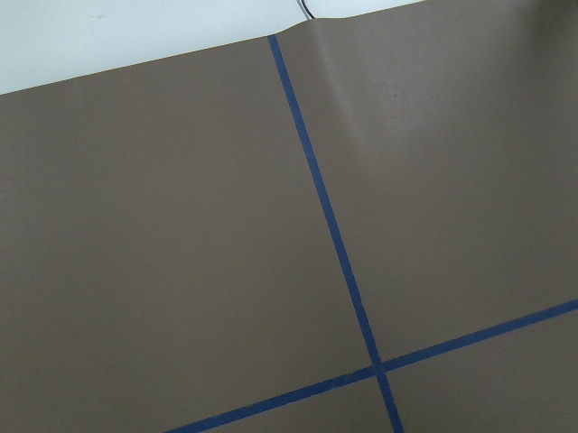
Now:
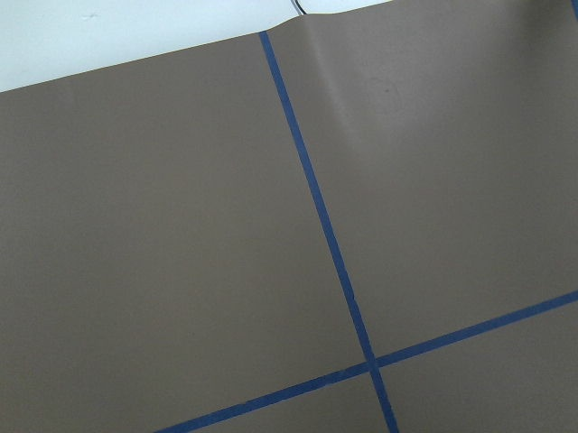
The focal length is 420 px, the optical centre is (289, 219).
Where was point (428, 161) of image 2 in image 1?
[435, 166]
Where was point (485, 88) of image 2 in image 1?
[492, 94]
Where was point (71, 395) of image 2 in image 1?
[79, 396]
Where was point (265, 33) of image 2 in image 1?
[274, 37]
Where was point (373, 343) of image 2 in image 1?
[380, 347]
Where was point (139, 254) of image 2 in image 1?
[147, 256]
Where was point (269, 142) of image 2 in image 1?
[277, 145]
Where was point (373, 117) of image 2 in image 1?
[381, 122]
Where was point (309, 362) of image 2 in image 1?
[316, 365]
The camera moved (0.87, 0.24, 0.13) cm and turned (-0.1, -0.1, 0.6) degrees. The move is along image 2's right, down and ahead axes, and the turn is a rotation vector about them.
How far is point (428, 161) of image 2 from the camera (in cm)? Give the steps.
In image 1: (435, 166)
Lens distortion: small
With the camera's turn undone = (435, 166) rotated by (0.1, 0.1, -0.6) degrees = (435, 164)
Disparity in x = 435 − 428 = 7 px, too small to triangulate
Depth ≈ 47.5 cm
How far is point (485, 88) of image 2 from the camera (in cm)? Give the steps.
In image 1: (492, 94)
Lens distortion: small
With the camera's turn undone = (492, 94) rotated by (0.1, 0.1, -0.6) degrees = (492, 91)
Disparity in x = 492 − 485 = 7 px, too small to triangulate
Depth ≈ 50.0 cm
